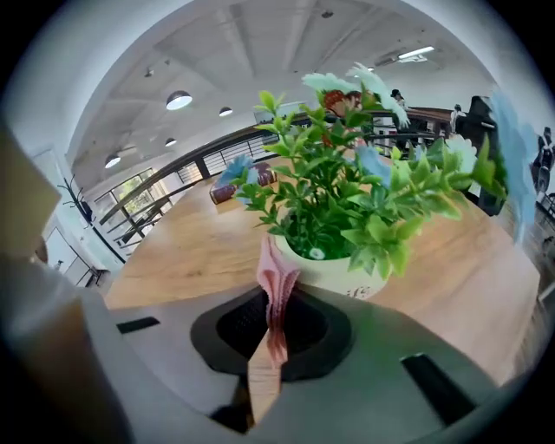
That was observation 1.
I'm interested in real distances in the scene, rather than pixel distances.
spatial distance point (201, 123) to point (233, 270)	6244 millimeters.
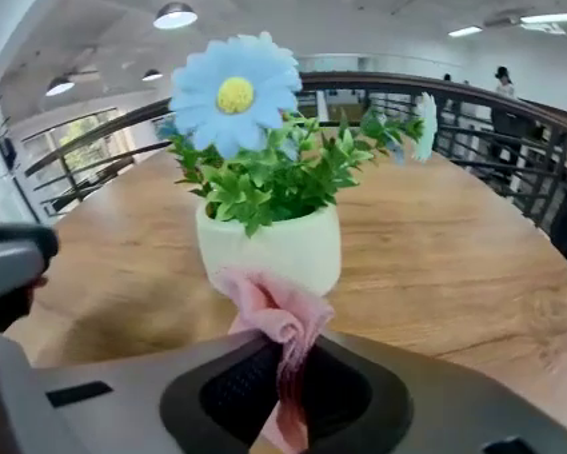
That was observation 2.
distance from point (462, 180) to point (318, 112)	5703 millimeters.
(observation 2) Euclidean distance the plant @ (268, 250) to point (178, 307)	108 millimeters.
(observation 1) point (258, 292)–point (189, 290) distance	164 millimeters.
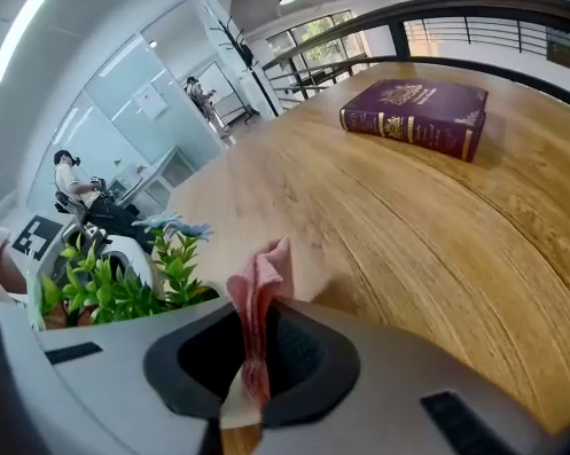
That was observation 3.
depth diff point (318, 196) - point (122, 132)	-1354 millimeters.
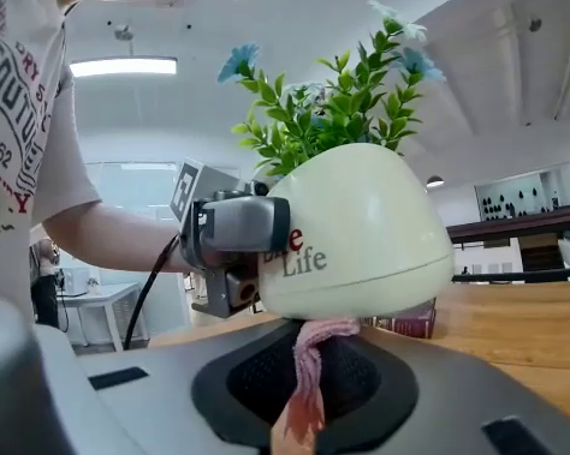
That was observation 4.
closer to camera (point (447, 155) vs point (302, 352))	Point (302, 352).
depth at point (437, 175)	4103 millimeters.
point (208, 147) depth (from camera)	2614 millimeters.
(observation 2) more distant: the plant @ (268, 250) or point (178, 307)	Point (178, 307).
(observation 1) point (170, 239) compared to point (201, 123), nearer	Point (170, 239).
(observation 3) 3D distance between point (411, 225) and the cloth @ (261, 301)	162 millimeters.
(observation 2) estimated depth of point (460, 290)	143 millimeters.
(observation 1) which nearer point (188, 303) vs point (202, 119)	Point (188, 303).
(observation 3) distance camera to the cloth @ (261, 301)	90 millimeters.
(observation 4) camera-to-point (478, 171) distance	3189 millimeters.
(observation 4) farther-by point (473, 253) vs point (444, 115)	696 millimeters.
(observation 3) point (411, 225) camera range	161 millimeters.
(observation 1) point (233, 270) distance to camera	185 millimeters.
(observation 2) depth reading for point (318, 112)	5103 millimeters.
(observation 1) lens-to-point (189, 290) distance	169 millimeters.
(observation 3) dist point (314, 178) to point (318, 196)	43 millimeters.
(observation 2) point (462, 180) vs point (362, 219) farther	Point (462, 180).
